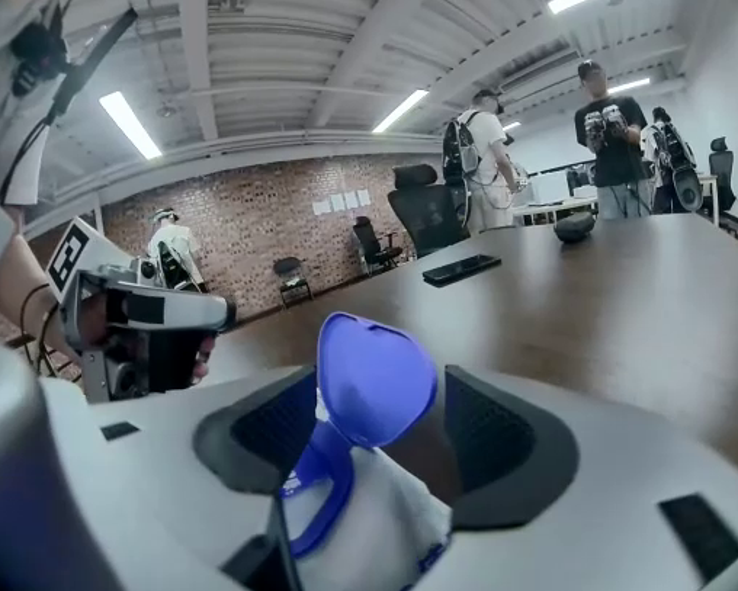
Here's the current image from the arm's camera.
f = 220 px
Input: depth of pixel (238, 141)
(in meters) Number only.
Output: 2.38
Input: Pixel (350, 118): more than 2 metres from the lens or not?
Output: Yes.
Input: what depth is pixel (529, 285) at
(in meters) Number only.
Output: 0.29
